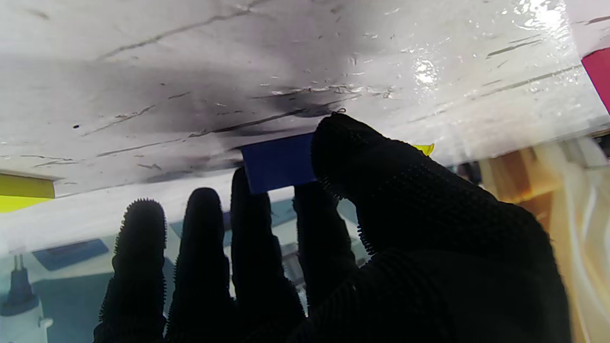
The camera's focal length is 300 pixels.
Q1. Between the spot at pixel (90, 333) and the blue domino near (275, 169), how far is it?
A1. 48 cm

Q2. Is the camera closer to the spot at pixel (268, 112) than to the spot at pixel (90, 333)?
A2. yes

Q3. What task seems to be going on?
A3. A hand in a black glove is picking up or placing a small coloured block.

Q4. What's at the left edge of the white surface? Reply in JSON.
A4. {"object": "yellow block"}

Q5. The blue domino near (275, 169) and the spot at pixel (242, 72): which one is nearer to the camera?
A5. the spot at pixel (242, 72)

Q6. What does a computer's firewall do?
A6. Filters network traffic

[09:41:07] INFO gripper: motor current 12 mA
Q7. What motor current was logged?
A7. 12 mA

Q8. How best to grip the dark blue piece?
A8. Pinch it gently by its sides

